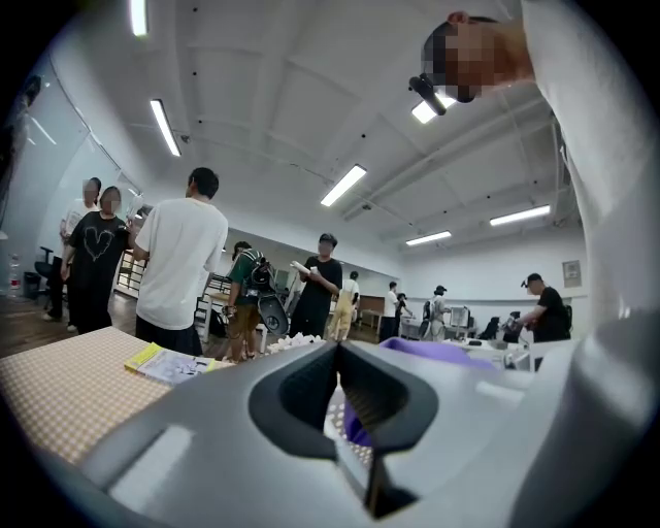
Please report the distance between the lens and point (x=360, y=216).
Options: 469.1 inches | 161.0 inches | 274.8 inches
161.0 inches
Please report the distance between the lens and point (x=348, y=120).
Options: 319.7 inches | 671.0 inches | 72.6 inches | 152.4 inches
72.6 inches
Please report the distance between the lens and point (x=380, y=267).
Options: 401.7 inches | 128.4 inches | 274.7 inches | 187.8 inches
187.8 inches
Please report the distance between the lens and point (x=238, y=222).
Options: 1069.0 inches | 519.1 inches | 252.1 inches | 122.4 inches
122.4 inches
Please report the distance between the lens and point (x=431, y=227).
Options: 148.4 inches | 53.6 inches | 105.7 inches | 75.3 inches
148.4 inches
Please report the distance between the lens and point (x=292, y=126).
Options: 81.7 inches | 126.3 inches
81.7 inches
